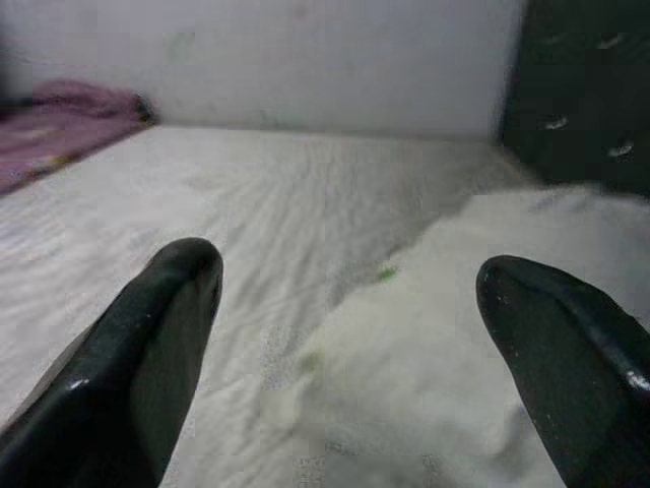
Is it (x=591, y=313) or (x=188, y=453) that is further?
(x=188, y=453)

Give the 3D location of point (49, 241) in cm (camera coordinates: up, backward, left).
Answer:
(0.5, -78.9, 52.7)

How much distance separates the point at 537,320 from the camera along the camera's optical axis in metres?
0.079

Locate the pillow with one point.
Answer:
(477, 336)

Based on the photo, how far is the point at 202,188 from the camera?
1027 mm

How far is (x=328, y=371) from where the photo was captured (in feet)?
1.386

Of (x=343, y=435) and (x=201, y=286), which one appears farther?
(x=343, y=435)

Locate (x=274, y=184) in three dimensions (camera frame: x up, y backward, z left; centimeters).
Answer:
(15.2, -107.0, 13.6)

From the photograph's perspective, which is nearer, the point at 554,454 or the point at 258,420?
the point at 554,454

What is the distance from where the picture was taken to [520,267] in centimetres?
9.1

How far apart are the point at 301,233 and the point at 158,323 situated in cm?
77.7

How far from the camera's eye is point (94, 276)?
0.691m

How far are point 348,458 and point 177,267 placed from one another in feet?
1.323

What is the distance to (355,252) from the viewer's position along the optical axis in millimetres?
781

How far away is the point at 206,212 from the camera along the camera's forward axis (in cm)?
90.9

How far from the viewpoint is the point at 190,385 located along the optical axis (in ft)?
0.282

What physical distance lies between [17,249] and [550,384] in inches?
36.01
